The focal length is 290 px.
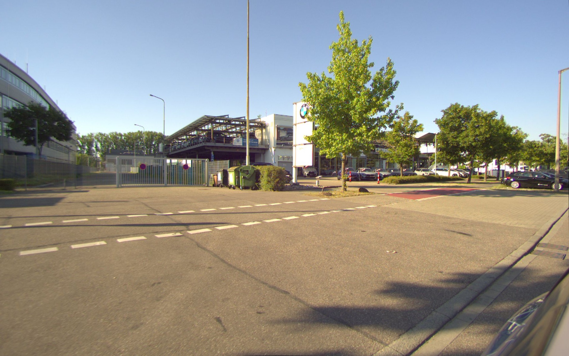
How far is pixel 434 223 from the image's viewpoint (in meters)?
7.89

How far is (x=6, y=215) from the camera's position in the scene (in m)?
7.47

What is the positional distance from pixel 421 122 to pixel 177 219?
27341 millimetres

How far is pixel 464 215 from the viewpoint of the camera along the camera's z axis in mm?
9544

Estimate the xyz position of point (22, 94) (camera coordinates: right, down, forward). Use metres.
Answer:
(-39.79, -11.92, 45.36)

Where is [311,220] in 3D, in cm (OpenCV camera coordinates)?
(81, 119, 789)

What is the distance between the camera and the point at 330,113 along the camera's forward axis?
14.7 m

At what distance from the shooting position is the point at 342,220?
790 centimetres

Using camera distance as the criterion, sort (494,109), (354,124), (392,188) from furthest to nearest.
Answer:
1. (494,109)
2. (392,188)
3. (354,124)

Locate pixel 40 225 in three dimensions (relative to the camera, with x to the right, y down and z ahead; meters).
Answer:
(-5.18, 1.06, 6.35)

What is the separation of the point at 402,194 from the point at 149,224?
1307 centimetres

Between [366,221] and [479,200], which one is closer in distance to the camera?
[366,221]

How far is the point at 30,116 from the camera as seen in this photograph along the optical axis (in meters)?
38.3

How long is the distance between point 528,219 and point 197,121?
42245mm

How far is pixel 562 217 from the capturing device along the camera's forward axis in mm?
9653

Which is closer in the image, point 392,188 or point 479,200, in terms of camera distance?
point 479,200

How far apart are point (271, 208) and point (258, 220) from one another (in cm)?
201

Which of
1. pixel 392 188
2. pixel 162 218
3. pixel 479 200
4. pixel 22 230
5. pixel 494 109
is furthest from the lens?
pixel 494 109

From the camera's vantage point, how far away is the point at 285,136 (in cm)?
4465

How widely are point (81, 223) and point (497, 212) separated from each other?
12502 mm

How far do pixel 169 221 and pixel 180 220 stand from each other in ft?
1.00

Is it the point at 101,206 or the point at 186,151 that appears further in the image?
the point at 186,151

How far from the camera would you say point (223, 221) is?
7.49 metres
